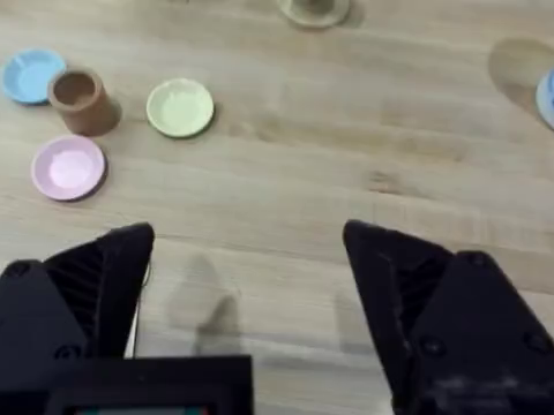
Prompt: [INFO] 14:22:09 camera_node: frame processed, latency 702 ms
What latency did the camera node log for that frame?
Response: The logged latency was 702 ms.

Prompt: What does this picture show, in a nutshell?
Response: It shows a black gripper above a wooden surface with a few small colourful dishes and a brown cup on it.

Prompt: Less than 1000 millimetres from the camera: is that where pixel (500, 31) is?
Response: Yes.

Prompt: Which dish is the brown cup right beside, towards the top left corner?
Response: The brown cup is next to the light blue dish.

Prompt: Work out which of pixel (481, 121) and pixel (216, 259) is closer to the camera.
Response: pixel (216, 259)

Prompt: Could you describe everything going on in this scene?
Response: A light wooden surface is seen from above, with small blue, pink and pale green dishes and a brown cup grouped towards the upper left. Two more objects are partly cut off at the top and right edges. Dark gripper fingers reach in from the bottom of the view.

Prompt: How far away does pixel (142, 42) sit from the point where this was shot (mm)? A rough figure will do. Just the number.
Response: 535

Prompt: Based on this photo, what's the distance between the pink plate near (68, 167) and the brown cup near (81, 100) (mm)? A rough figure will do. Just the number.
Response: 82

